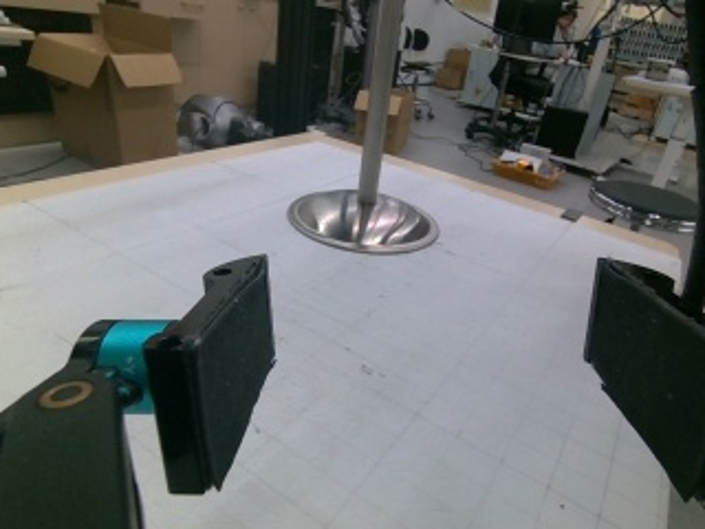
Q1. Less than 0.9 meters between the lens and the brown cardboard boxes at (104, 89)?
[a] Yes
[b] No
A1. [b] No

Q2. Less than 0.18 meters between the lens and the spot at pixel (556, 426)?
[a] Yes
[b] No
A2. [b] No

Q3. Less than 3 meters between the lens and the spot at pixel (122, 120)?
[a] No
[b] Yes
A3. [b] Yes

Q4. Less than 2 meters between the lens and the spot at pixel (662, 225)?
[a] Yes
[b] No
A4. [a] Yes

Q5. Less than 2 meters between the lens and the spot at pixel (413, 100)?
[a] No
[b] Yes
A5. [a] No

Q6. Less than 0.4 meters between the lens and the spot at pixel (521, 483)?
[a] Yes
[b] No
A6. [a] Yes

